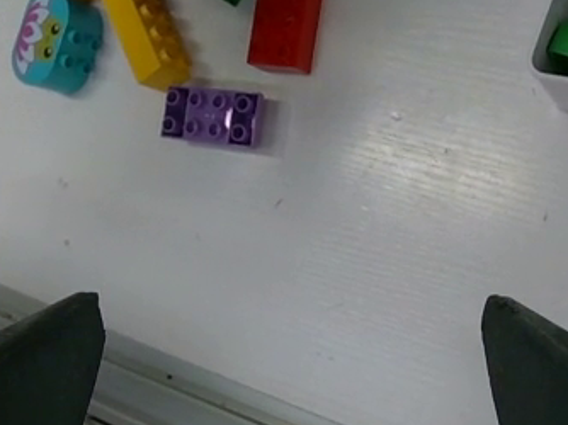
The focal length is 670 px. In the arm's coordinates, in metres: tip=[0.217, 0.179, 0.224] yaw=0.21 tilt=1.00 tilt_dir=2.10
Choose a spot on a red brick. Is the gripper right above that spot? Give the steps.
Red brick: pixel (288, 9)
Going straight down, the gripper lands at: (485, 284)
Error right in the picture ≈ -0.099 m
Error up in the picture ≈ 0.148 m
Picture right, in the arm's axes = (cos(yaw), sin(yaw)) = (cos(0.21), sin(0.21)) = (0.978, 0.208)
Picture up, in the arm's axes = (-sin(yaw), cos(yaw)) = (-0.208, 0.978)
Move = error right × picture right + error up × picture up = -0.099 × (0.978, 0.208) + 0.148 × (-0.208, 0.978) = (-0.128, 0.124) m
Goal = tip + move = (0.217, 0.179) + (-0.128, 0.124) = (0.089, 0.303) m
Length of the move = √((-0.128)² + 0.124²) = 0.178 m
Lined up (within 0.02 m)? 0.178 ≥ 0.02, so no
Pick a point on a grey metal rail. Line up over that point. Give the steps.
Grey metal rail: pixel (267, 417)
Going straight down, the gripper lands at: (485, 284)
Error right in the picture ≈ -0.127 m
Error up in the picture ≈ -0.080 m
Picture right, in the arm's axes = (cos(yaw), sin(yaw)) = (cos(0.21), sin(0.21)) = (0.978, 0.208)
Picture up, in the arm's axes = (-sin(yaw), cos(yaw)) = (-0.208, 0.978)
Move = error right × picture right + error up × picture up = -0.127 × (0.978, 0.208) + (-0.080) × (-0.208, 0.978) = (-0.108, -0.105) m
Goal = tip + move = (0.217, 0.179) + (-0.108, -0.105) = (0.109, 0.074) m
Length of the move = √((-0.108)² + (-0.105)²) = 0.151 m
Lined up already (within 0.02 m)? 0.151 ≥ 0.02, so no
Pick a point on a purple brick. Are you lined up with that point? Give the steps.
Purple brick: pixel (211, 114)
Going straight down, the gripper lands at: (485, 284)
Error right in the picture ≈ -0.149 m
Error up in the picture ≈ 0.094 m
Picture right, in the arm's axes = (cos(yaw), sin(yaw)) = (cos(0.21), sin(0.21)) = (0.978, 0.208)
Picture up, in the arm's axes = (-sin(yaw), cos(yaw)) = (-0.208, 0.978)
Move = error right × picture right + error up × picture up = -0.149 × (0.978, 0.208) + 0.094 × (-0.208, 0.978) = (-0.165, 0.061) m
Goal = tip + move = (0.217, 0.179) + (-0.165, 0.061) = (0.052, 0.240) m
Length of the move = √((-0.165)² + 0.061²) = 0.176 m
Lined up (within 0.02 m)? 0.176 ≥ 0.02, so no
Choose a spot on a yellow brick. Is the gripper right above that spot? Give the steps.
Yellow brick: pixel (147, 33)
Going straight down, the gripper lands at: (485, 284)
Error right in the picture ≈ -0.185 m
Error up in the picture ≈ 0.143 m
Picture right, in the arm's axes = (cos(yaw), sin(yaw)) = (cos(0.21), sin(0.21)) = (0.978, 0.208)
Picture up, in the arm's axes = (-sin(yaw), cos(yaw)) = (-0.208, 0.978)
Move = error right × picture right + error up × picture up = -0.185 × (0.978, 0.208) + 0.143 × (-0.208, 0.978) = (-0.211, 0.101) m
Goal = tip + move = (0.217, 0.179) + (-0.211, 0.101) = (0.006, 0.280) m
Length of the move = √((-0.211)² + 0.101²) = 0.234 m
Lined up (within 0.02 m)? 0.234 ≥ 0.02, so no
